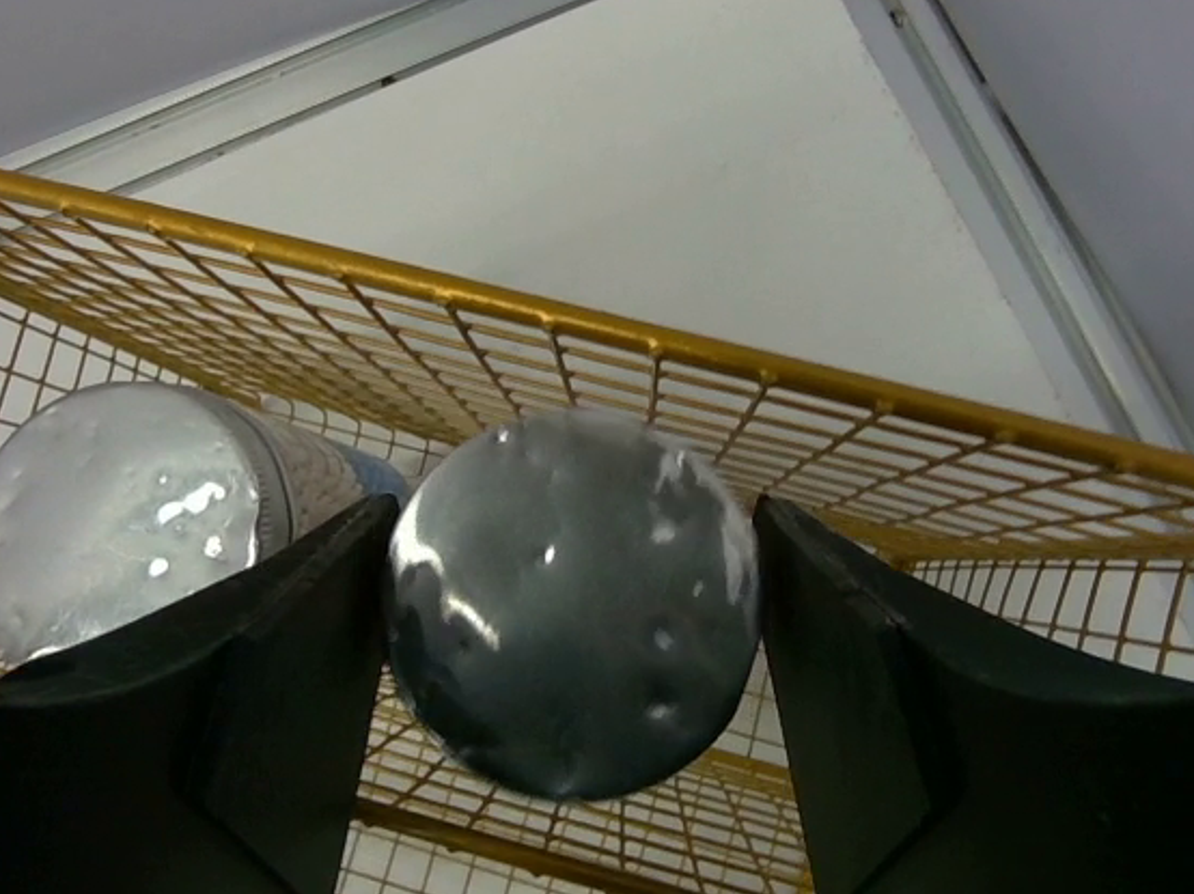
A grasp on the silver-lidded jar requires a jaw opening of about 5.1 cm.
From the look of it, the silver-lidded jar is 11.1 cm from the camera.
